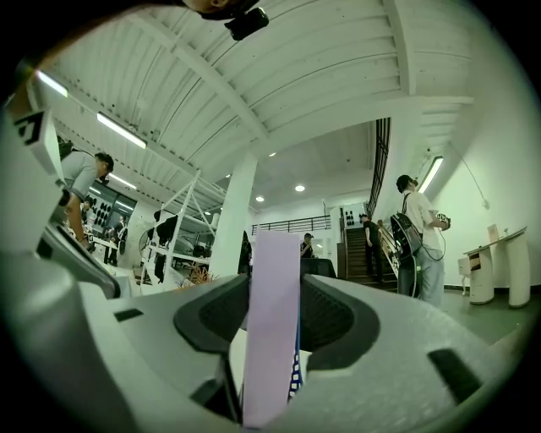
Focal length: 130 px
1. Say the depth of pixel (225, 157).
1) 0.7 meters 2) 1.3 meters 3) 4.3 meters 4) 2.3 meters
4) 2.3 meters
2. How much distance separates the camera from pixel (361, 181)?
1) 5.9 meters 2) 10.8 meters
1) 5.9 meters
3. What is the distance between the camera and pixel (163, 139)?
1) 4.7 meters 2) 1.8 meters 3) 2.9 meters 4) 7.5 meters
2) 1.8 meters
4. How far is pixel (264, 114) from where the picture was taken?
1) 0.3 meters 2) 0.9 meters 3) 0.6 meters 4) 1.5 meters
4) 1.5 meters
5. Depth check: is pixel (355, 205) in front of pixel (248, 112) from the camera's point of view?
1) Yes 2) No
2) No
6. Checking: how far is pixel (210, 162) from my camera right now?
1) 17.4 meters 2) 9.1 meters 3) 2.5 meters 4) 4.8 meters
3) 2.5 meters
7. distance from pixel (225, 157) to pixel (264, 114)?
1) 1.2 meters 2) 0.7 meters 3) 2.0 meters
1) 1.2 meters
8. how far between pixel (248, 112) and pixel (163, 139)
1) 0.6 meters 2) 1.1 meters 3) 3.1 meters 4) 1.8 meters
4) 1.8 meters
